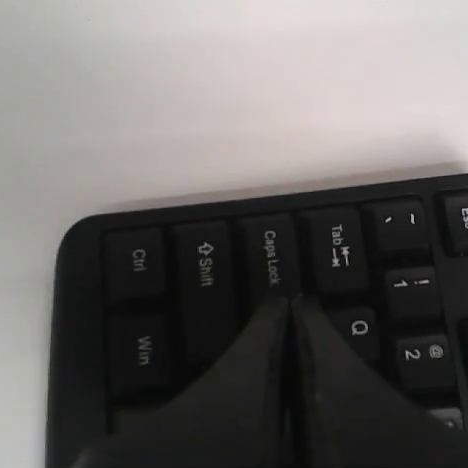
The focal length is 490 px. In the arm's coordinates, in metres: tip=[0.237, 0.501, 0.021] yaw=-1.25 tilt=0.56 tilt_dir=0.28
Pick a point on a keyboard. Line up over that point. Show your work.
Keyboard: at (414, 291)
Spot straight below the gripper: (282, 351)
Gap right in the picture ≈ 0.036 m
Gap up in the picture ≈ 0.017 m
Picture right, in the arm's axes = (cos(yaw), sin(yaw)) = (cos(-1.25), sin(-1.25)) = (0.315, -0.949)
Picture up, in the arm's axes = (-sin(yaw), cos(yaw)) = (0.949, 0.315)
Move = gap right × picture right + gap up × picture up = 0.036 × (0.315, -0.949) + 0.017 × (0.949, 0.315) = (0.027, -0.029) m
Goal = tip + move = (0.237, 0.501) + (0.027, -0.029) = (0.264, 0.472) m
Length of the move = √(0.027² + (-0.029)²) = 0.040 m
Lined up to begin with (within 0.02 m)? 0.040 ≥ 0.02, so no
